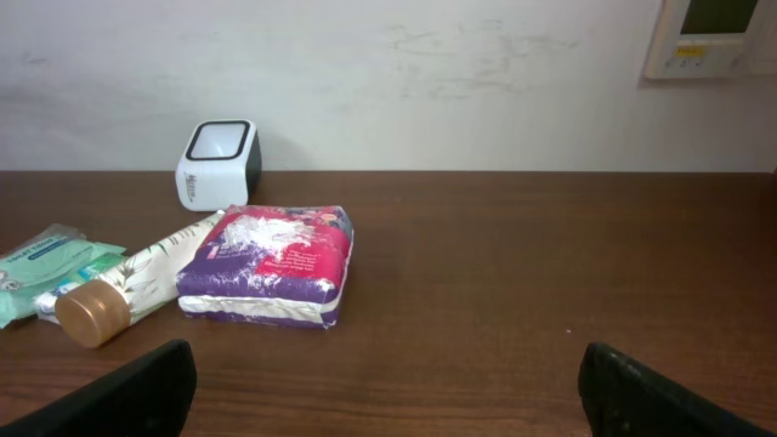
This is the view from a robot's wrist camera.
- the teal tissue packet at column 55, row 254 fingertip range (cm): 39.6
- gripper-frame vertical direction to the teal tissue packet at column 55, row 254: down
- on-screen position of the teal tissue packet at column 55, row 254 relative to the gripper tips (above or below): above
